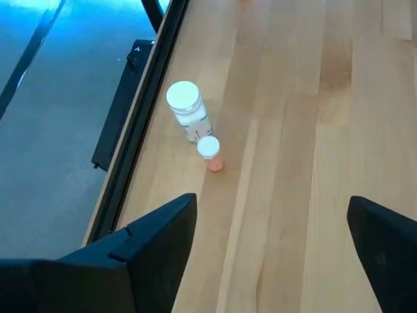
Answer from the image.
sideways + vertical offset from gripper axis to the white-capped medicine bottle located at (186, 106)
[inches] No need to be exact. Positive means right and up.

(-3, 0)

How far ahead of your fingertips is the white-capped medicine bottle located at (186, 106), counting only the way the gripper faces? [inches] No need to be exact.

9

